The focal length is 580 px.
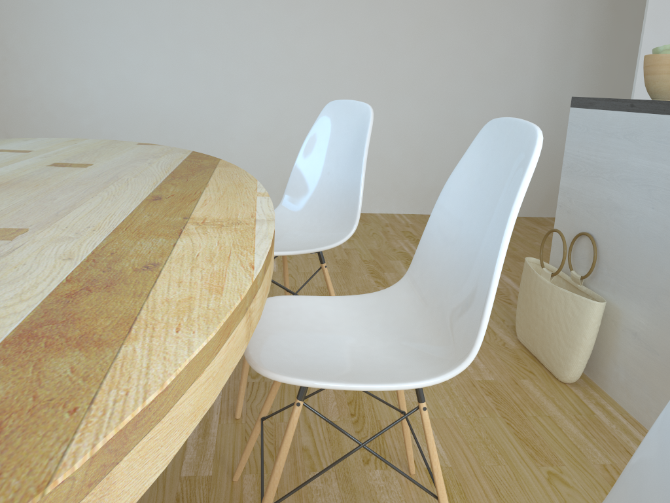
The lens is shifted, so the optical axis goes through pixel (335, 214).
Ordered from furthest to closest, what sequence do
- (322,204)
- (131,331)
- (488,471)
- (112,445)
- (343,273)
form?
(343,273) → (322,204) → (488,471) → (131,331) → (112,445)

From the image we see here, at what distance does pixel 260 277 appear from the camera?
688 mm

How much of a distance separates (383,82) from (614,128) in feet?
8.35

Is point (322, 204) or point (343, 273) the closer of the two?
point (322, 204)

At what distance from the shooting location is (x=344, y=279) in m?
2.91

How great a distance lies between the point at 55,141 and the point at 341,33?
2744 millimetres

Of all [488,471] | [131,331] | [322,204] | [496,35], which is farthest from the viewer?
[496,35]

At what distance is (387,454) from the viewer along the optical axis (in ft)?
5.02

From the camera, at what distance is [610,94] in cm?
452

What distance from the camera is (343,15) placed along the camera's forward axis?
13.6 ft

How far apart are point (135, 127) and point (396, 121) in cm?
190

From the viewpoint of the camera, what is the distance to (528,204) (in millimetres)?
4641

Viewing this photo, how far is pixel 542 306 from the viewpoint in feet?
6.71

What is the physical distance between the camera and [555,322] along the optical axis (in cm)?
197

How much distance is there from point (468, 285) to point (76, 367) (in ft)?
2.58

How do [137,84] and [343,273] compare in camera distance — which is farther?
[137,84]

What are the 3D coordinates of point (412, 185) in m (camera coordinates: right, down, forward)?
(0.60, -0.23, 4.49)

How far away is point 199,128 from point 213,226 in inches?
137

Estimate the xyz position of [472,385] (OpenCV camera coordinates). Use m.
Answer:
(0.46, 0.56, 1.92)

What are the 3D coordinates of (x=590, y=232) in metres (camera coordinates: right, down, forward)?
(0.89, 0.06, 2.03)

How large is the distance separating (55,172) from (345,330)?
72cm

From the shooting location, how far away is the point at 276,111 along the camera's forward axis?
4235 mm
